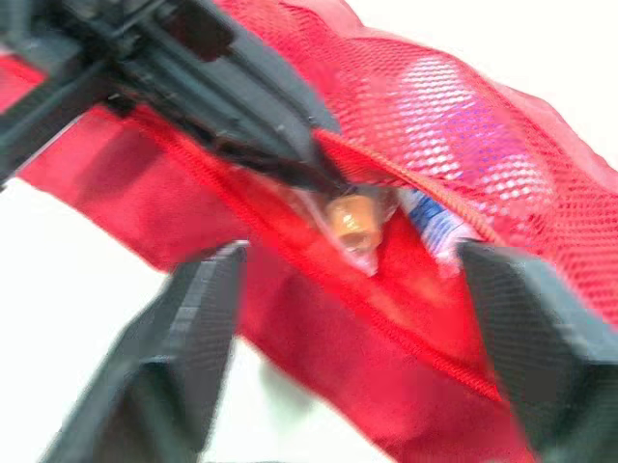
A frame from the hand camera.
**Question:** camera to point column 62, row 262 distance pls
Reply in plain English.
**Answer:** Around 12.7 cm.

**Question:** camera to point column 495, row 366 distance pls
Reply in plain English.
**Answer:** Around 7.9 cm.

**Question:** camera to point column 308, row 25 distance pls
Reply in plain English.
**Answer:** Around 15.0 cm.

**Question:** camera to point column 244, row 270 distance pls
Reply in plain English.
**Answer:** Around 12.1 cm.

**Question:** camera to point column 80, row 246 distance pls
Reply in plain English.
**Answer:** Around 13.0 cm.

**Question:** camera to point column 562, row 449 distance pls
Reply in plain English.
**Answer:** Around 6.4 cm.

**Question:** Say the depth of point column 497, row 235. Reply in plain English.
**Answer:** 11.0 cm or so.

